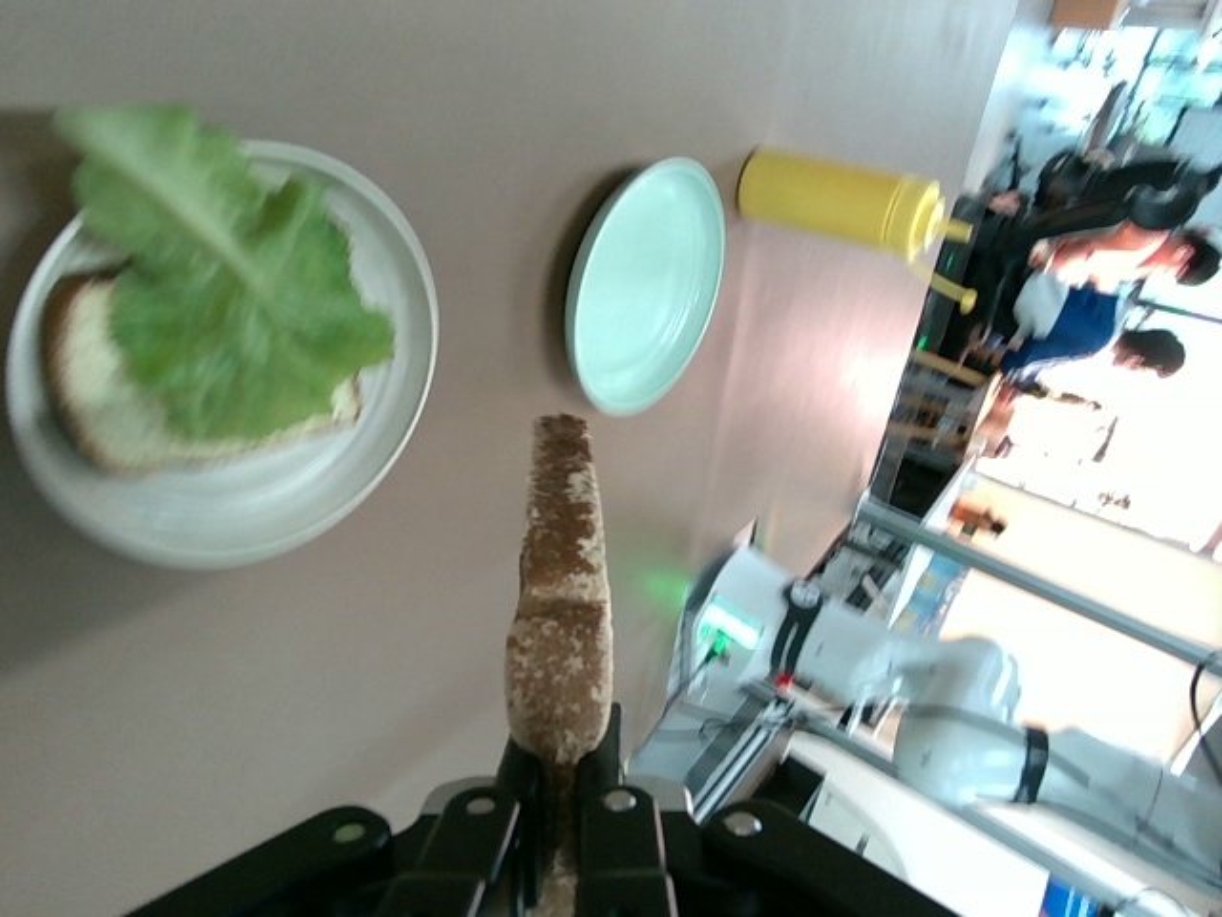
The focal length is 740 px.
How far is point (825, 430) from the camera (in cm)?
120.5
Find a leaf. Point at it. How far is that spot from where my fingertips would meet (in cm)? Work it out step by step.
Where the fingertips would meet: pixel (570, 746), depth ≈ 16.4 cm
Leaf: pixel (239, 319), depth ≈ 31.5 cm
Ahead = object depth - fingertip depth = 31.5 - 16.4 = 15.1 cm
Right of the fingertips ≈ -15.1 cm
Down from the fingertips ≈ -12.5 cm
Straight-line distance = √(ahead² + right² + down²) = √(15.1² + (-15.1)² + (-12.5)²) = 24.7 cm
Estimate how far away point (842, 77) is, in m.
0.775
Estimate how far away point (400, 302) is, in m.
0.404
